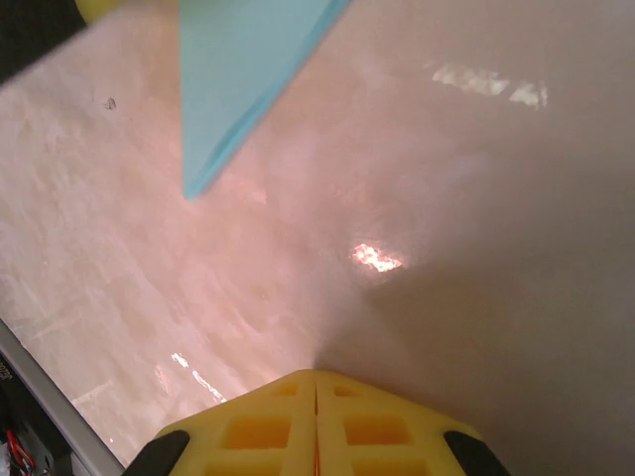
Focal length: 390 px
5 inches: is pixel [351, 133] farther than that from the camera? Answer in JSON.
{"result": false}

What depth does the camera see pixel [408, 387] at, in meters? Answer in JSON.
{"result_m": 0.077}

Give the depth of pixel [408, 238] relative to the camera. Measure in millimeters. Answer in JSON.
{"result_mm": 69}

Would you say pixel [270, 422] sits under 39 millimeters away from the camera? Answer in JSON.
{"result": false}

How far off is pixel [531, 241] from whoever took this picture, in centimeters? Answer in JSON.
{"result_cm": 5.7}

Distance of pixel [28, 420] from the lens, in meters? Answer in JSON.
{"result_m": 0.250}

